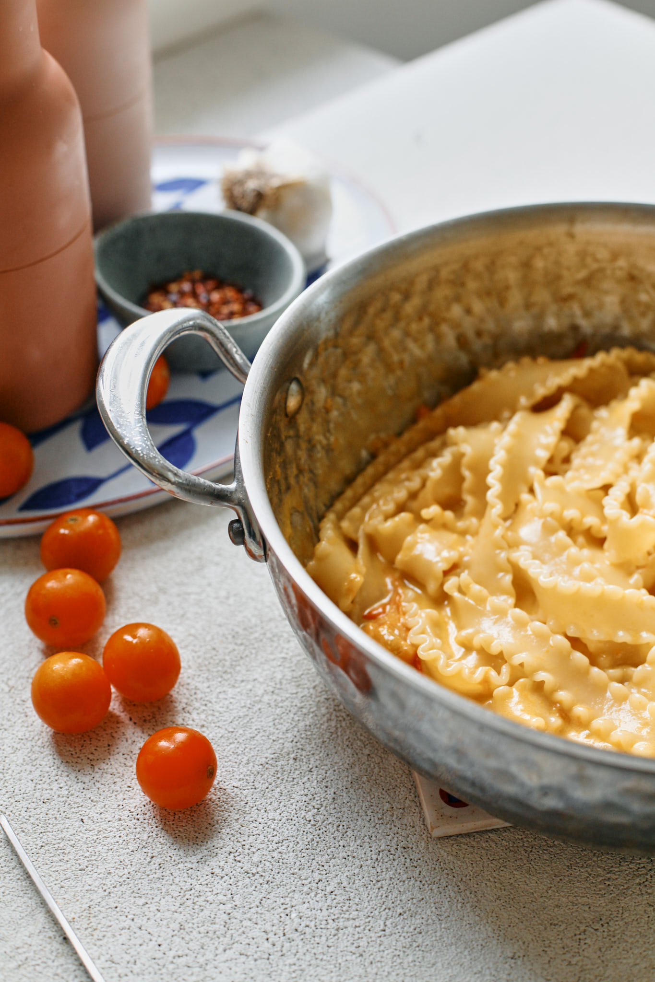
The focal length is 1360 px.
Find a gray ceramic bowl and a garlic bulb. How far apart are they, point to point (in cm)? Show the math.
Gray ceramic bowl: at (207, 252), depth: about 61.9 cm
Garlic bulb: at (284, 194), depth: about 62.5 cm
Offset in the image plane: about 4.4 cm
Depth offset = 62.5 - 61.9 = 0.6 cm
Total distance = sqrt(offset in the image plane^2 + depth offset^2) = sqrt(4.4^2 + 0.6^2) = 4.4 cm
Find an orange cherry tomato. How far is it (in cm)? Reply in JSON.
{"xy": [71, 692], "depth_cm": 45.4}
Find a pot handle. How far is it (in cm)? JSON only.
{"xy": [132, 413], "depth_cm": 42.2}
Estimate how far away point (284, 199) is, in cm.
62.5
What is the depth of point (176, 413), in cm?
57.4
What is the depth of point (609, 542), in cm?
47.7
